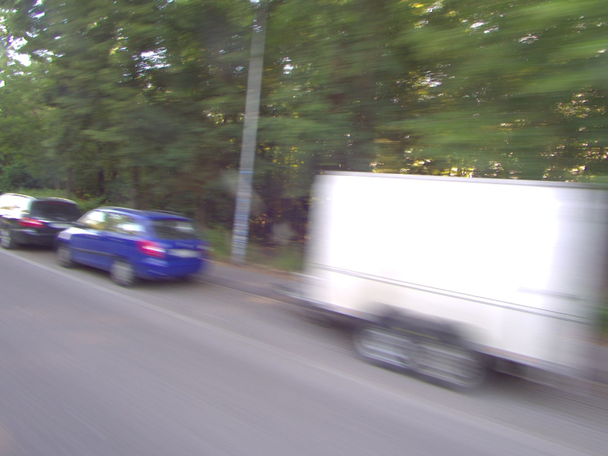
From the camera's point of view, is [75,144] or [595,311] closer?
[595,311]

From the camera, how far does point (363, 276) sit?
4.99m

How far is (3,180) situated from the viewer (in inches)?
1045

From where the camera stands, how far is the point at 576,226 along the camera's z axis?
12.0ft

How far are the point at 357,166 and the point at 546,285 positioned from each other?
655 cm

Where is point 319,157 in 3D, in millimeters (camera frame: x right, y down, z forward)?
(403, -1715, 9502)

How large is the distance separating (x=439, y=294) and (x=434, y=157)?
2.88 metres

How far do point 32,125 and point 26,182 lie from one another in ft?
30.0

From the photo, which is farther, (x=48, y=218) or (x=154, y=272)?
(x=48, y=218)

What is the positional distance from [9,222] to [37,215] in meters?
1.07

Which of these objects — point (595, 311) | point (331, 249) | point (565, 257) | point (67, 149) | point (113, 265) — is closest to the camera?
point (565, 257)

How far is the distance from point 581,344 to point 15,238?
13.5m

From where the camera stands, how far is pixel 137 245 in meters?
7.45

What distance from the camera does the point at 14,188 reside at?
26.3m

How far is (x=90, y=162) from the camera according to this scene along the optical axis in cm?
3164

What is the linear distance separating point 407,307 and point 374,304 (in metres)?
0.46

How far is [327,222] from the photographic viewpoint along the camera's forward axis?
535 centimetres

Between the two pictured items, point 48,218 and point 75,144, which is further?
point 75,144

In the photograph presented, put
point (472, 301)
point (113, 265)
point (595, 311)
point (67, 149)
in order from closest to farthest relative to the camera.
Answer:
point (472, 301)
point (595, 311)
point (113, 265)
point (67, 149)

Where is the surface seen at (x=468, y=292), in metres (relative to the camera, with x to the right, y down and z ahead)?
(1.92, 0.73, 4.24)

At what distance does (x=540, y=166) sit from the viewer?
243 inches

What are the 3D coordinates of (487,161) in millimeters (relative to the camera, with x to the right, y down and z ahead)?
(3033, -1056, 6038)

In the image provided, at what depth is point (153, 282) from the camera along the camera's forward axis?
8.45 metres
